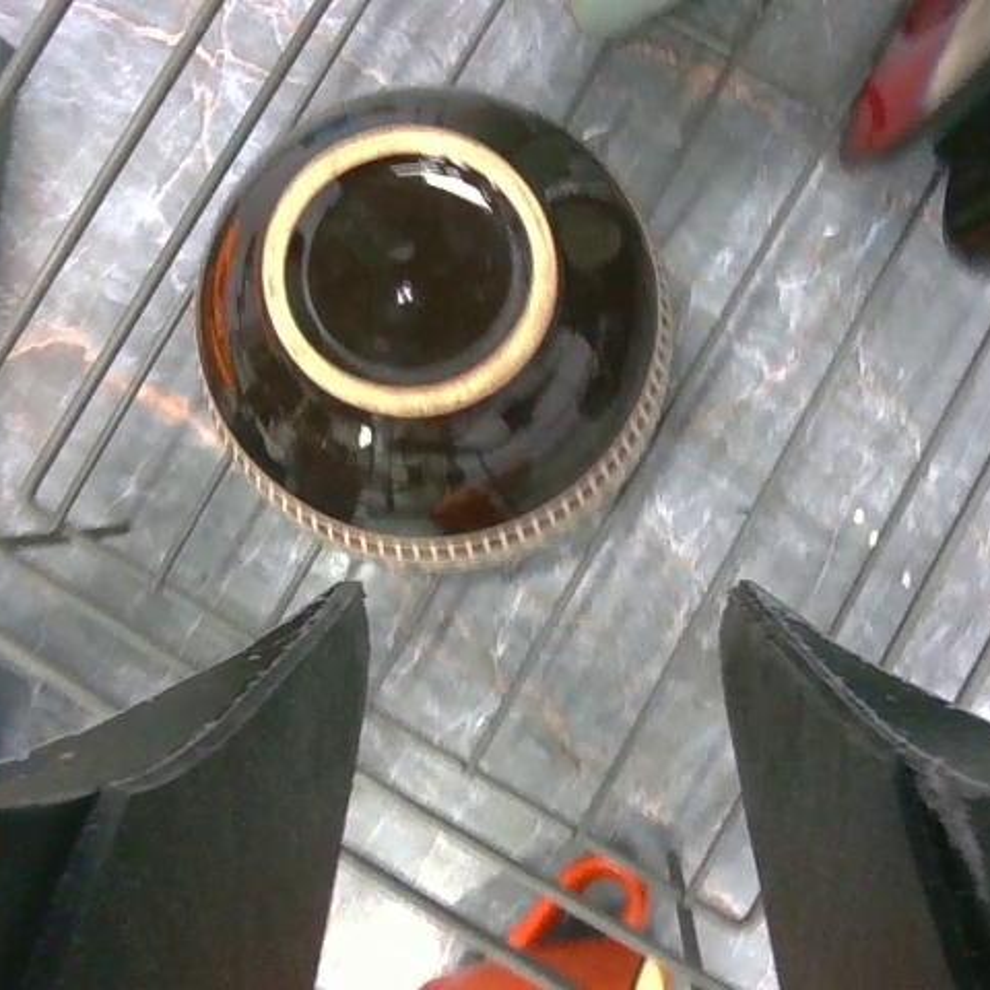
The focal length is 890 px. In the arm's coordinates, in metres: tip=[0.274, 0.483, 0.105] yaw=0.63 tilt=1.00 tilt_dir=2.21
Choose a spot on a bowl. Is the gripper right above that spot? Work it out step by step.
Bowl: pixel (434, 328)
Going straight down, the gripper lands at: (554, 598)
Error right in the picture ≈ -0.020 m
Error up in the picture ≈ 0.048 m
Picture right, in the arm's axes = (cos(yaw), sin(yaw)) = (cos(0.63), sin(0.63)) = (0.808, 0.589)
Picture up, in the arm's axes = (-sin(yaw), cos(yaw)) = (-0.589, 0.808)
Move = error right · picture right + error up · picture up = -0.020 · (0.808, 0.589) + 0.048 · (-0.589, 0.808) = (-0.044, 0.027) m
New position = tip + move = (0.274, 0.483) + (-0.044, 0.027) = (0.230, 0.510) m
Distance to move = √((-0.044)² + 0.027²) = 0.052 m
Lined up (within 0.02 m)? 0.052 ≥ 0.02, so no
